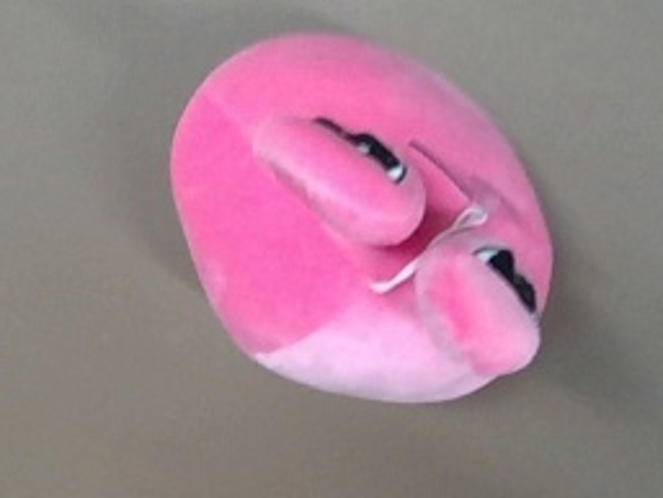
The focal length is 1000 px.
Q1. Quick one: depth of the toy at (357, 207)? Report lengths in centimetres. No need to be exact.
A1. 33

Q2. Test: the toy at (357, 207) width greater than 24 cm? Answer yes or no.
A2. No

